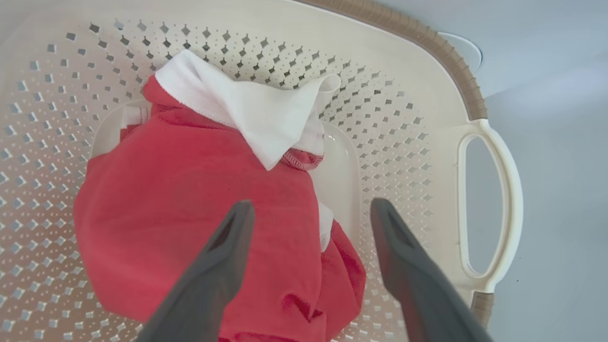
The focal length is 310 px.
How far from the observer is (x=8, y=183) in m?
0.173

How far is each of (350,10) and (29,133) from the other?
0.202m

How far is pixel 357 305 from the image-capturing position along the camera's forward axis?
22.9cm

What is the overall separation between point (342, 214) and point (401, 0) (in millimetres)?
186

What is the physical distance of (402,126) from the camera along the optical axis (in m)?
0.217

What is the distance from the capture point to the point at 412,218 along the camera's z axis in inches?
8.80

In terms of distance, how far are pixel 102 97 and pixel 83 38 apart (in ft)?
0.183

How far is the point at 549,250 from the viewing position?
16.46 inches

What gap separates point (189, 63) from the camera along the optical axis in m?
0.185

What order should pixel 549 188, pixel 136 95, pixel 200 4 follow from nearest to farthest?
pixel 200 4, pixel 136 95, pixel 549 188

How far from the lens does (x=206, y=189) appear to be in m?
0.187

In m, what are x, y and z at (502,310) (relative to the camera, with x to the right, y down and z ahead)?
(0.250, 0.176, 0.377)

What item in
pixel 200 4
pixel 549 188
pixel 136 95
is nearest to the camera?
pixel 200 4

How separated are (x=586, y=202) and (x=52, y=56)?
0.663 metres

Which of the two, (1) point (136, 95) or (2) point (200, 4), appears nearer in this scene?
(2) point (200, 4)

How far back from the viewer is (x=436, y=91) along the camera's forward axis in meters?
0.186

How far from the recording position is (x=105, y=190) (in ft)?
0.593

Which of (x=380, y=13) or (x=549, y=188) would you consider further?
(x=549, y=188)

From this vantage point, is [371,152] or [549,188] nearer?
[371,152]

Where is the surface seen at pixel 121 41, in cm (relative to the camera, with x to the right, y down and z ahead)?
(-10.6, -7.5, 17.4)

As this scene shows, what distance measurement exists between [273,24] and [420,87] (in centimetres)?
9.9

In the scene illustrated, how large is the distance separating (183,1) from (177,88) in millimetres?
55

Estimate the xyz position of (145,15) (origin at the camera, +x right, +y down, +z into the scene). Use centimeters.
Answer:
(-8.5, -8.3, 15.9)
